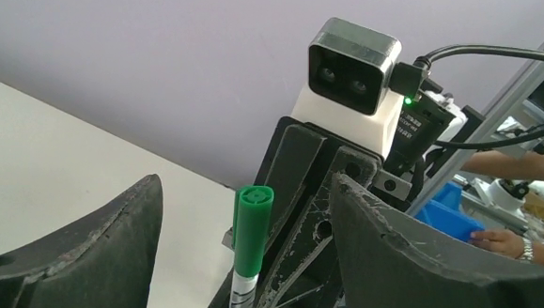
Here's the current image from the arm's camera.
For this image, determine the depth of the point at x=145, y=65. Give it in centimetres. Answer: 78.4 cm.
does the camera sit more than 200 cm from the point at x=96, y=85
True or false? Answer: False.
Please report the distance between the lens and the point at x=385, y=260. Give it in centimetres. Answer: 9.0 cm.
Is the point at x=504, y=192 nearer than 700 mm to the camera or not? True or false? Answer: False.
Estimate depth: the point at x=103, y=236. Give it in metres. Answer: 0.087 m.
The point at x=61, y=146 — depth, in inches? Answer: 28.1 in.
